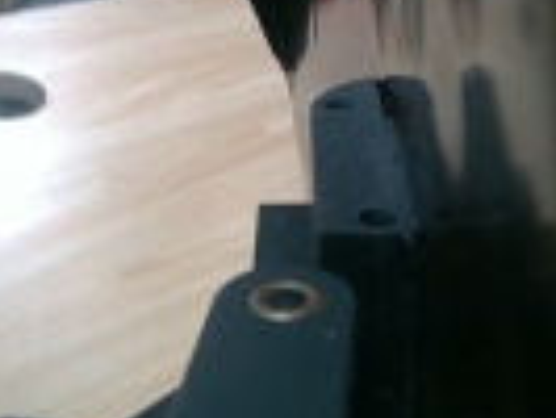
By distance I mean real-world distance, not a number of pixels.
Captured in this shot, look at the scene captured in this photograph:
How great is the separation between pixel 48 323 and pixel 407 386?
0.32m

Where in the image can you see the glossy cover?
[470,22]

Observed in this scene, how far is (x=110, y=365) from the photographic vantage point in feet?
1.23

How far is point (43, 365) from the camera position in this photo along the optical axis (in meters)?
0.37

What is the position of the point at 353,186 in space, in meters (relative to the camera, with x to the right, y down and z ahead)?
(0.008, -0.003, 0.094)

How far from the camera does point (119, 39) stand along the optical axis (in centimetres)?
58.9

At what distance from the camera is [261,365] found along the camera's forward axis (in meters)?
0.07

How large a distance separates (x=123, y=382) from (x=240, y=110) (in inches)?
8.78

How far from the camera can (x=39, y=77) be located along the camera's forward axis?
53.5 centimetres

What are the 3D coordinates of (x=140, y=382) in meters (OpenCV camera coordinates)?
(-0.054, 0.067, 0.371)

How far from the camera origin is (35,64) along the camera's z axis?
1.786 ft

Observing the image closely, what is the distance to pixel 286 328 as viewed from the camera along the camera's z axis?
7.2 centimetres

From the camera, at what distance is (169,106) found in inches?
21.13

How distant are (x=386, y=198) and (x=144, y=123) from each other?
43.8 centimetres

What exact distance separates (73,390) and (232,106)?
235 mm
